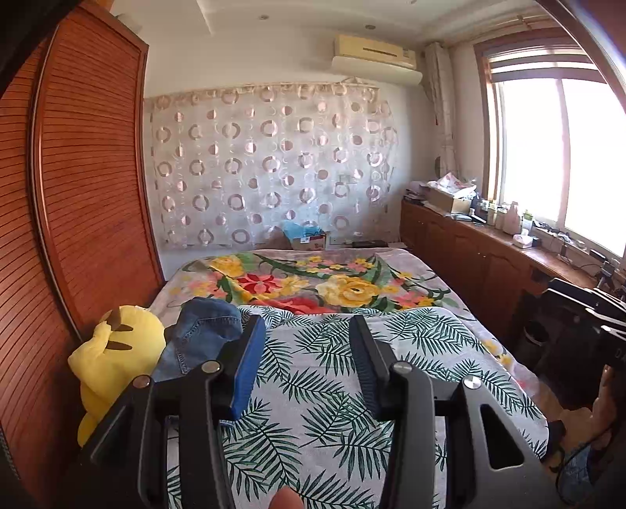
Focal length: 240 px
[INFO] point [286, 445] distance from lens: 10.4 inches
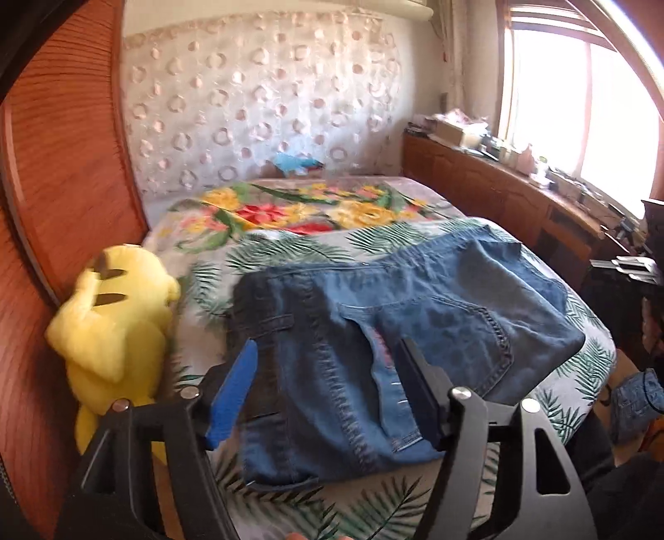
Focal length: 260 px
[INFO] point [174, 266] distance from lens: 26.9 inches
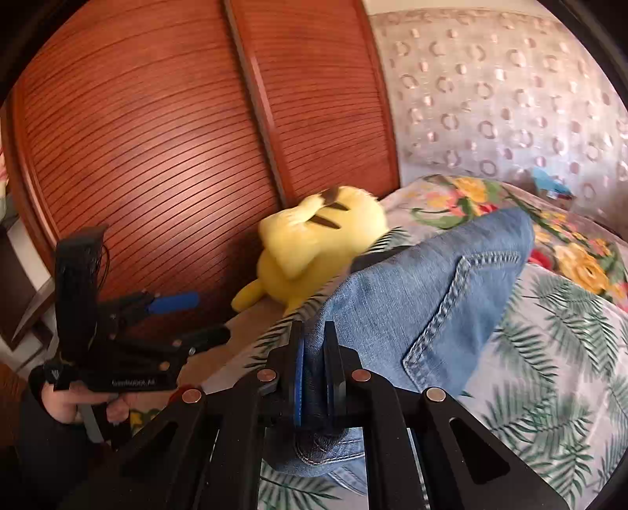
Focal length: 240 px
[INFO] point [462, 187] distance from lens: 40.1 inches
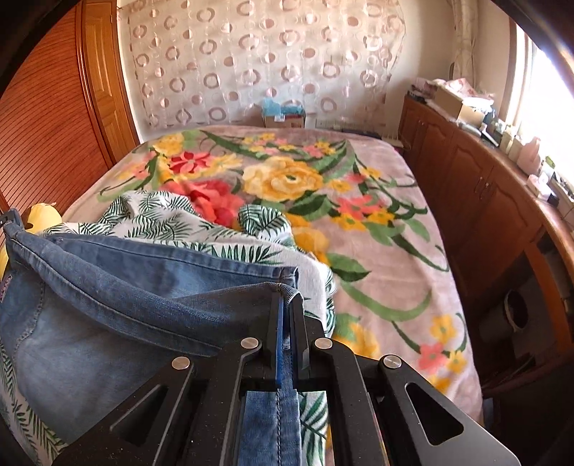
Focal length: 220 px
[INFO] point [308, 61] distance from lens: 48.6 inches
